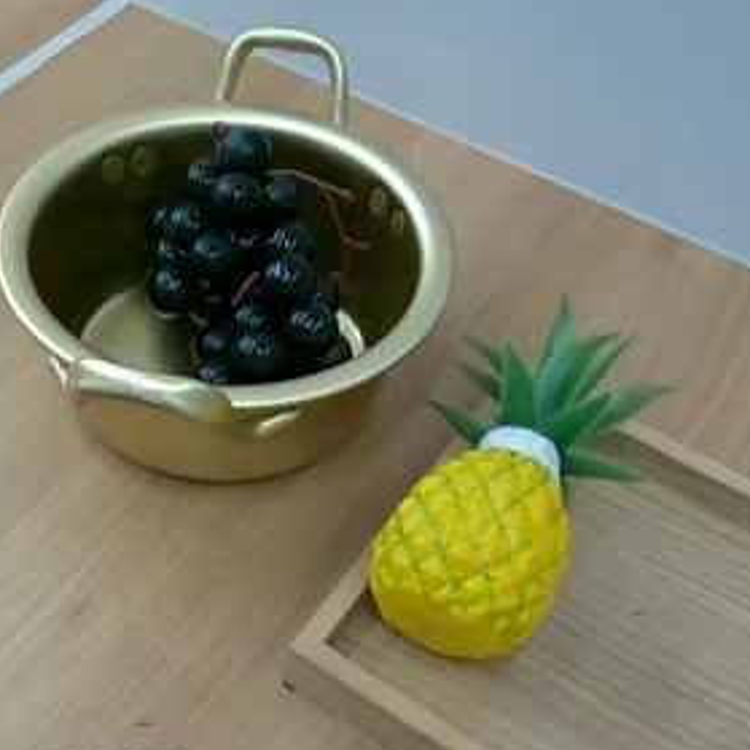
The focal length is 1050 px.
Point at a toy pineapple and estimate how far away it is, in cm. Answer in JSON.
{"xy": [466, 568], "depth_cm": 30.9}
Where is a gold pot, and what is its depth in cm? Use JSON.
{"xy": [73, 224], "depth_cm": 41.7}
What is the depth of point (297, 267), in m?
0.38
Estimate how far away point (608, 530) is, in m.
0.39
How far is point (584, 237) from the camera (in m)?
0.50
